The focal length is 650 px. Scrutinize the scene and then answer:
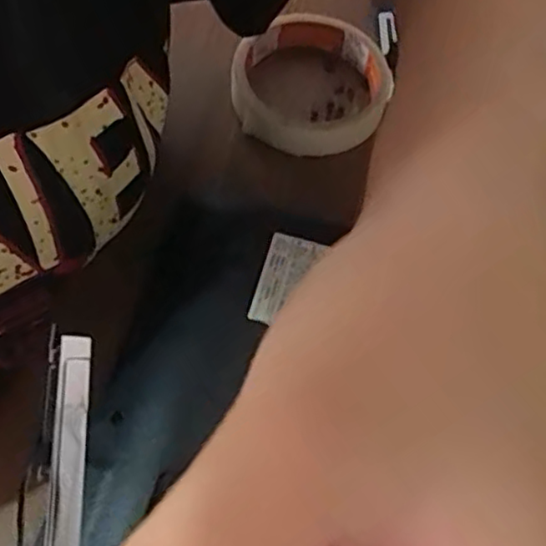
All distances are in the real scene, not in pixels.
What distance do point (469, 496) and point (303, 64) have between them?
36.4cm

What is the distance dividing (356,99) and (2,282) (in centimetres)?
24.9

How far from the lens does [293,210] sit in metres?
0.349

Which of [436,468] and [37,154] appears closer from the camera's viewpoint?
[436,468]

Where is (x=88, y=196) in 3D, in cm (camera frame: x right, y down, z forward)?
(-6.5, -2.7, 22.7)

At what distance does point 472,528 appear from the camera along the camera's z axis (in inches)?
3.51

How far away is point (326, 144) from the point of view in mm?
356

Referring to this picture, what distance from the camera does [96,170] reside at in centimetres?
22.5

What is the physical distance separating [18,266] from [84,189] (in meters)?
0.035

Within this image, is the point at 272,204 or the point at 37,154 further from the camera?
the point at 272,204

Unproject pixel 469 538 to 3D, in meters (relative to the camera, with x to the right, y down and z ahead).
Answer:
(0.027, 0.036, 0.089)

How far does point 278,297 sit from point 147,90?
0.333 ft

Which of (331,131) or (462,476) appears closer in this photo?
(462,476)

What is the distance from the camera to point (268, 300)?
28.6cm

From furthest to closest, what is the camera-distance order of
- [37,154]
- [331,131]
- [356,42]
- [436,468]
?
[356,42] → [331,131] → [37,154] → [436,468]

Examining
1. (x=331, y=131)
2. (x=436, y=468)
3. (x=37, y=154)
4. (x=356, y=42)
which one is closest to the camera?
(x=436, y=468)

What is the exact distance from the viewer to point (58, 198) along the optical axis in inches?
8.64

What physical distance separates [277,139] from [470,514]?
0.298 metres

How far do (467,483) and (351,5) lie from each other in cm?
39.6

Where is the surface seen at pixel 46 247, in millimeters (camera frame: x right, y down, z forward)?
(-79, -9, 225)

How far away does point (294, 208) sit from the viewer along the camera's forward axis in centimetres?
35.0

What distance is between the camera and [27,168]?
210 mm

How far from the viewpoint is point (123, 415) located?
0.874ft
